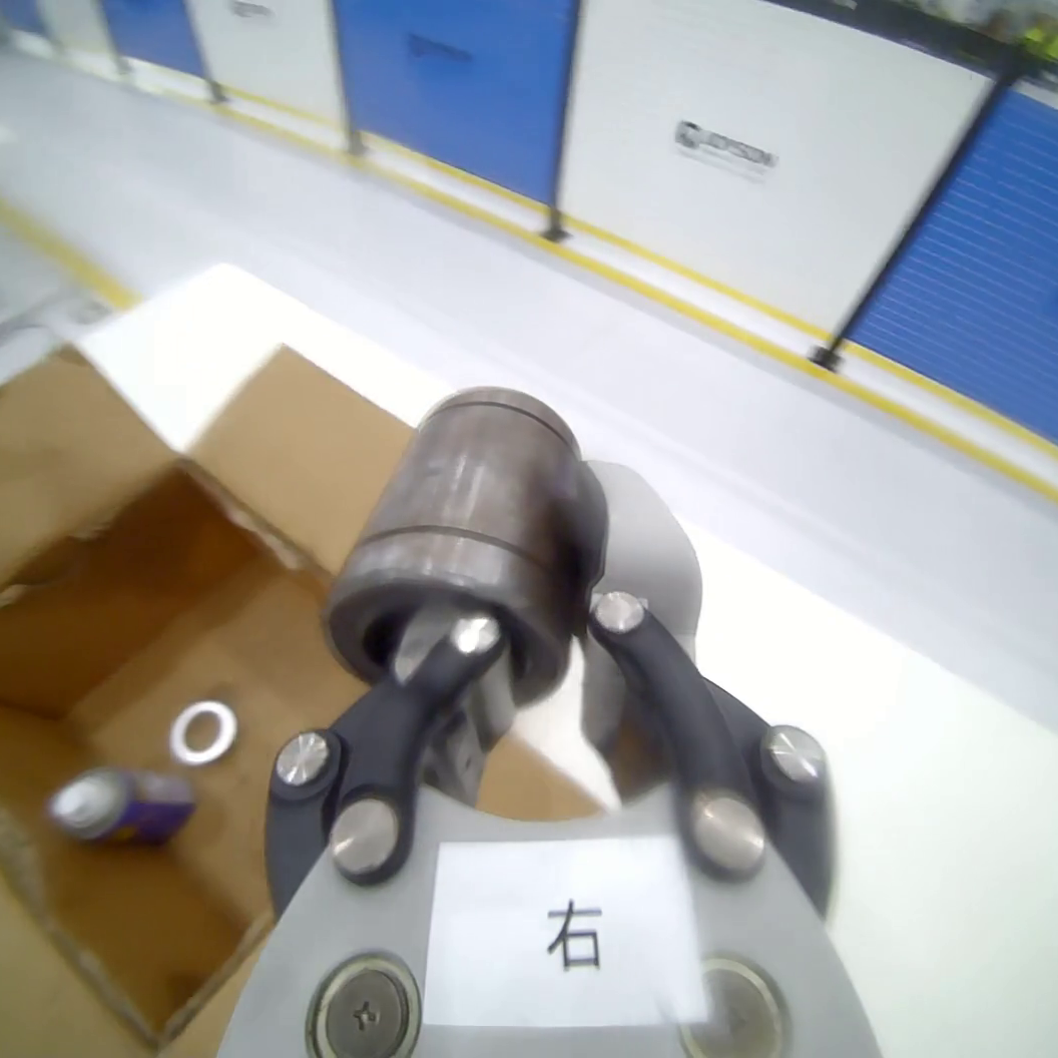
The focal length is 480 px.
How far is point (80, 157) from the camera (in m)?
2.546
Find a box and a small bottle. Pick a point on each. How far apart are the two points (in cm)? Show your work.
Box: pixel (114, 578), depth ~ 38.6 cm
Small bottle: pixel (105, 803), depth ~ 30.1 cm
Difference in the image plane ~ 15.4 cm
Depth difference = 38.6 - 30.1 = 8.5 cm
Straight-line distance = sqrt(difference in the image plane**2 + depth difference**2) = sqrt(15.4**2 + 8.5**2) = 17.6 cm
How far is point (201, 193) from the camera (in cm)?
240.4
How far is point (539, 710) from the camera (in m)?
0.447
